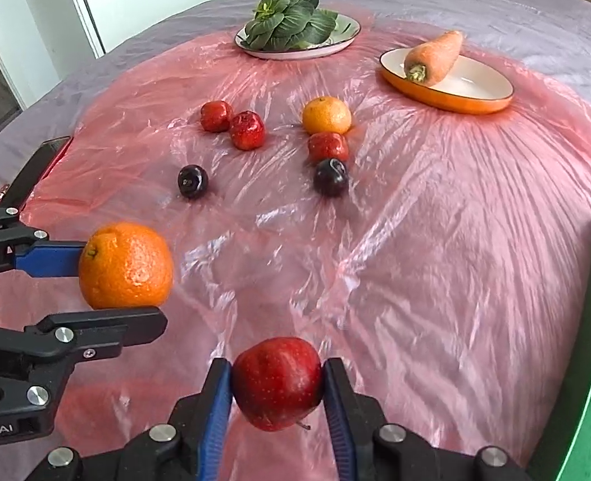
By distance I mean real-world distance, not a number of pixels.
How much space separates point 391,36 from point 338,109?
0.936ft

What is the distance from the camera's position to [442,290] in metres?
0.195

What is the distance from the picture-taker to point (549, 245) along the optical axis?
0.209 meters

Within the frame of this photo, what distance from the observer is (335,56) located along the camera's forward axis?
422 millimetres

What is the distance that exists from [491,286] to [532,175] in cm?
14.0

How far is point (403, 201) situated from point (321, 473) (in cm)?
18.3

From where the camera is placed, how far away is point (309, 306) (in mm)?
195

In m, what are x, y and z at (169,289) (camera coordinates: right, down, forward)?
(-0.054, 0.020, 0.141)

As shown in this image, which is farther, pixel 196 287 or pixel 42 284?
pixel 42 284

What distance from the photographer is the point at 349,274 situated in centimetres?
20.6

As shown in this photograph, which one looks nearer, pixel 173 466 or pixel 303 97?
pixel 173 466

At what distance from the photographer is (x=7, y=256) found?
0.397 ft

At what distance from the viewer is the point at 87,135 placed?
0.354m

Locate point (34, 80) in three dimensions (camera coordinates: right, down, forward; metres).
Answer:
(-1.140, -0.764, 1.105)

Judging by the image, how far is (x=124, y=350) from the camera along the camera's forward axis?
0.191 meters

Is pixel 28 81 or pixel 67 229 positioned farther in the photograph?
pixel 28 81

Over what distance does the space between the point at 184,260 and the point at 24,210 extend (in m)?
0.237
